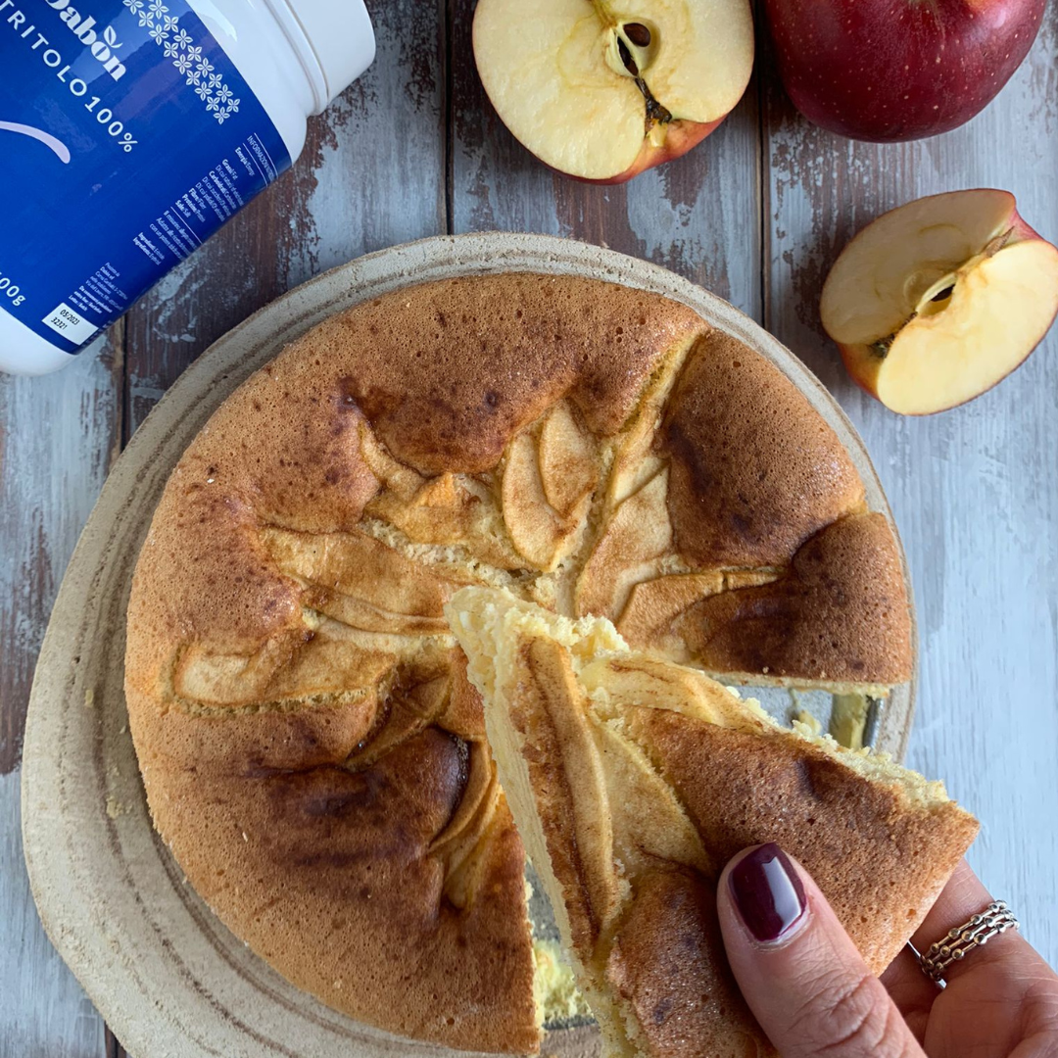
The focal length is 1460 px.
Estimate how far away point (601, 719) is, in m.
0.36
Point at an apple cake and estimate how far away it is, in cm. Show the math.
Position in the image: (374, 559)
Opposite edges: (184, 872), (745, 348)
Size in pixels = √((745 − 184)² + (872 − 348)²) = 768 px
True size ≈ 21.5 cm
Depth = focal length × true size / size in pixels = 1460 × 21.5 / 768 = 40.9 cm
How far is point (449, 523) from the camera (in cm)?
41.3
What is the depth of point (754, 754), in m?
0.36
